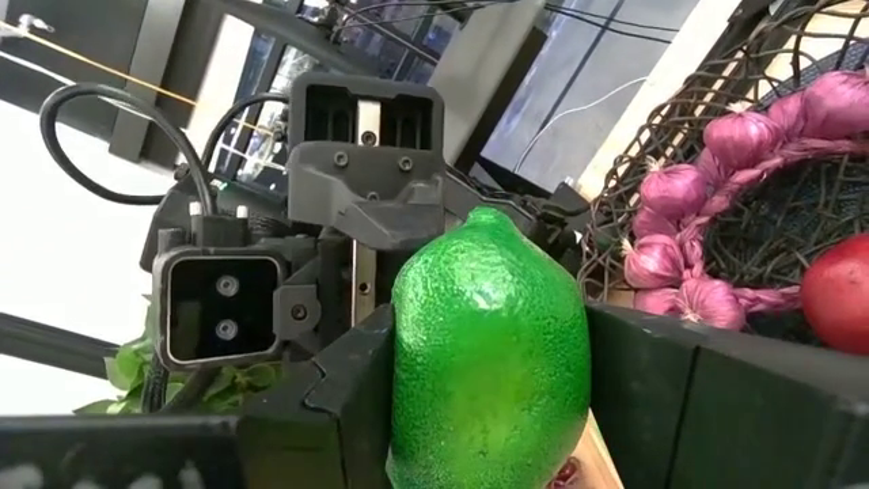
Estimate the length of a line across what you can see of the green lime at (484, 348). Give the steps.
True size ≈ 4.1 cm
Edge pixels: (394, 345), (590, 352)
Apparent size = √((590 - 394)² + (352 - 345)²) = 196 px
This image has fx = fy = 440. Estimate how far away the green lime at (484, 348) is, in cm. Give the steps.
Distance from the camera = focal length · true size / apparent size = 440 · 4.1 / 196 = 9.2 cm
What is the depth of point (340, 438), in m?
0.062
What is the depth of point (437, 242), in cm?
10.1
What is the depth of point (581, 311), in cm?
9.6
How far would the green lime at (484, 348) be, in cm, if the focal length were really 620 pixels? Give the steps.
Distance from the camera = focal length · true size / apparent size = 620 · 4.1 / 196 = 13.0 cm
